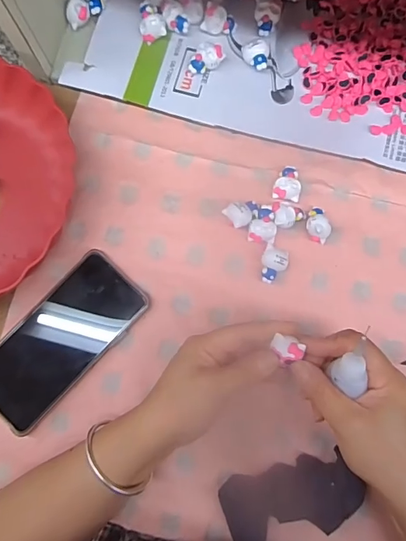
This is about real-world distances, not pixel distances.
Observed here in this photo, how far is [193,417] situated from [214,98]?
30.2cm

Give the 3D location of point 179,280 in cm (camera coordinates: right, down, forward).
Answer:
(-2.2, 1.0, 40.1)

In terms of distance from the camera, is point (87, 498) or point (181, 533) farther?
point (181, 533)

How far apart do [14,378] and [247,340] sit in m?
0.211

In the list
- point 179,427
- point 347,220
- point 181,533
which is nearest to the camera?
point 179,427

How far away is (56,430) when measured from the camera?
14.64 inches

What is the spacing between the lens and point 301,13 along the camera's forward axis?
1.401 feet

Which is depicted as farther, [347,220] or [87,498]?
[347,220]

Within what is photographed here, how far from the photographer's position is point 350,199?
0.407 m

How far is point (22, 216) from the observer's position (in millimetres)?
412

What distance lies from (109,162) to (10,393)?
234mm

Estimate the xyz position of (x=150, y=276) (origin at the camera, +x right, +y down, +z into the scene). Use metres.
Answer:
(-0.051, 0.006, 0.401)

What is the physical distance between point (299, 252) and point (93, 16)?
31.6 cm

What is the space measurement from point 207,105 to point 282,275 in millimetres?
184

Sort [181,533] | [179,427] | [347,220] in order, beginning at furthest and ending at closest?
[347,220] → [181,533] → [179,427]

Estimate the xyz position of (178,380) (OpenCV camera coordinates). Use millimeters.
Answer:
(-18, 81, 308)

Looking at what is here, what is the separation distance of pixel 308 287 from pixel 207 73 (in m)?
0.235

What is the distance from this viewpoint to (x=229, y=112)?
1.357ft

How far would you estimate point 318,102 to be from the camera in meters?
0.410

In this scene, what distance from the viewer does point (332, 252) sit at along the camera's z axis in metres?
0.394

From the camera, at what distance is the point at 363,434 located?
287mm

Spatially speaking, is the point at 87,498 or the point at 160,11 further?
the point at 160,11

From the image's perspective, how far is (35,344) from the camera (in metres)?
0.372
